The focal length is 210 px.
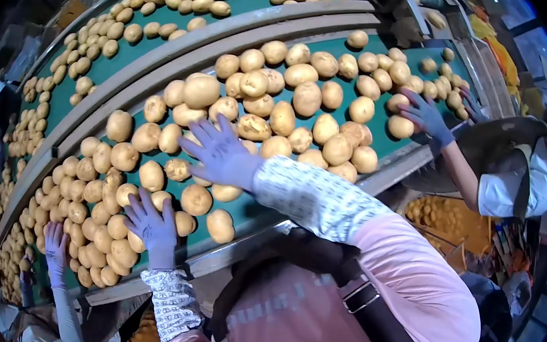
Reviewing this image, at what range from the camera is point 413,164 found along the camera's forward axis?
1.494 ft

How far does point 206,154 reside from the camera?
37.7 cm

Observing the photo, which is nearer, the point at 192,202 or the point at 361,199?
the point at 361,199

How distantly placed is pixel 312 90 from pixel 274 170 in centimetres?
21.6

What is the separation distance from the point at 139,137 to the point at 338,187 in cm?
41.7

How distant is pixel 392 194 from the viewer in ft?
4.206

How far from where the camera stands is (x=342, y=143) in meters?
0.410

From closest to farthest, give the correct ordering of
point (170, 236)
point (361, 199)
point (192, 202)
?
point (361, 199) < point (170, 236) < point (192, 202)

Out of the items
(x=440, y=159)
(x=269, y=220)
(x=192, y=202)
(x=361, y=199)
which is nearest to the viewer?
(x=361, y=199)

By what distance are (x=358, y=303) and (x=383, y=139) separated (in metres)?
0.474

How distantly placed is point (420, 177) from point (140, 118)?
3.303 feet

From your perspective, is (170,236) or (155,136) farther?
(155,136)

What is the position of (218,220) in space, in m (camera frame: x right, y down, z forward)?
(-0.118, 0.105, 0.419)

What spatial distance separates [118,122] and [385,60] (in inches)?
28.11

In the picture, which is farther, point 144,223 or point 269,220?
point 269,220

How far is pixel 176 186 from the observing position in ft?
1.460

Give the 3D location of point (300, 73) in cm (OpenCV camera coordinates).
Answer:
(6.4, -23.2, 44.6)

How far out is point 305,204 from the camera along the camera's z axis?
0.947ft

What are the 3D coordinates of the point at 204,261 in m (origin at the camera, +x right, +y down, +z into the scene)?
(-0.147, 0.194, 0.393)

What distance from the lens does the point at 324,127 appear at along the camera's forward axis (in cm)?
44.6

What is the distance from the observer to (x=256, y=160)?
34.2 centimetres

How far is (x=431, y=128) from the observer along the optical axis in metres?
0.427

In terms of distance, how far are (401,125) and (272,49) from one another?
1.227 feet
